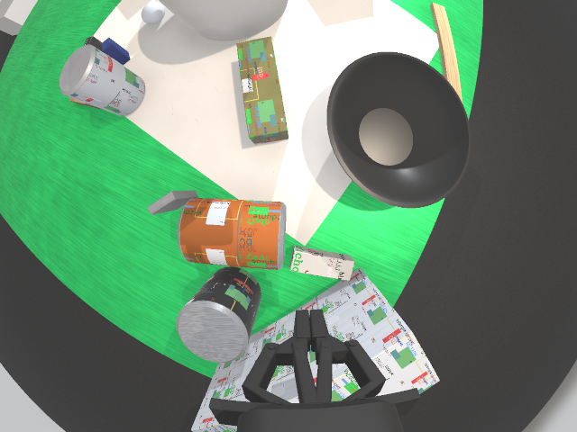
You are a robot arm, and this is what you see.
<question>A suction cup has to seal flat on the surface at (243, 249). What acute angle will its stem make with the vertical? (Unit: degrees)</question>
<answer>14</answer>
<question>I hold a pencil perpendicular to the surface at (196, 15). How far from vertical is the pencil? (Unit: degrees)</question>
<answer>83</answer>
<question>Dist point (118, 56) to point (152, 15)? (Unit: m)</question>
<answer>0.082</answer>
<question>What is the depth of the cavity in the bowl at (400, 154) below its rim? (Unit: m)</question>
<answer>0.064</answer>
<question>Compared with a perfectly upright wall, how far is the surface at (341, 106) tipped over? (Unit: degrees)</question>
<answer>36</answer>
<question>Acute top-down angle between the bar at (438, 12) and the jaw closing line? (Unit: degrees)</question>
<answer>85</answer>
